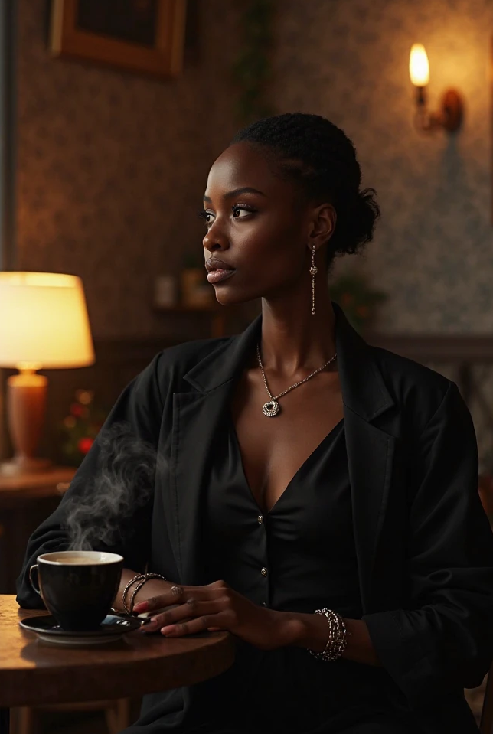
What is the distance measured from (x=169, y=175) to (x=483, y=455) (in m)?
2.06

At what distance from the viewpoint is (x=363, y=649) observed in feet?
5.28

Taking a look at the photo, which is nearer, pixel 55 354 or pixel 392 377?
pixel 392 377

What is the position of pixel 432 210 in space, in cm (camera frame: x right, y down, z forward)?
(88, -74, 521)

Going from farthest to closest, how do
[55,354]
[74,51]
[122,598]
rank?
[74,51]
[55,354]
[122,598]

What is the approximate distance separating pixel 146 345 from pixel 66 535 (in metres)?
3.62

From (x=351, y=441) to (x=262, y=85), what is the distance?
4.28 m

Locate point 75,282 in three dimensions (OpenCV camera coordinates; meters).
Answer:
(-0.66, -0.33, 4.21)

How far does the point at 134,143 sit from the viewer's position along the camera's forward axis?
524cm

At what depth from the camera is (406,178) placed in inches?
207

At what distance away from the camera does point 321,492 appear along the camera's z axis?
172cm

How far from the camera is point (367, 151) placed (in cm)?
536

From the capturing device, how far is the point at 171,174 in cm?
549

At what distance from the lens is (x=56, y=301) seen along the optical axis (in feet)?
13.2

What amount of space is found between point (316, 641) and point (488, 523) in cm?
35

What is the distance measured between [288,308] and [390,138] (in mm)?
3602

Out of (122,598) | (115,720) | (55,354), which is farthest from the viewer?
(55,354)

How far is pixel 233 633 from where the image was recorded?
58.0 inches

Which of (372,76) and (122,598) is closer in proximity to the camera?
(122,598)

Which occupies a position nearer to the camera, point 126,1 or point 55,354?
point 55,354

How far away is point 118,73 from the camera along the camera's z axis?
5.13m

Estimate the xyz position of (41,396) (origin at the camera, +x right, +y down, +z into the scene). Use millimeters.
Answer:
(-786, 115, 4204)

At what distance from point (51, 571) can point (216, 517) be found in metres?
0.46
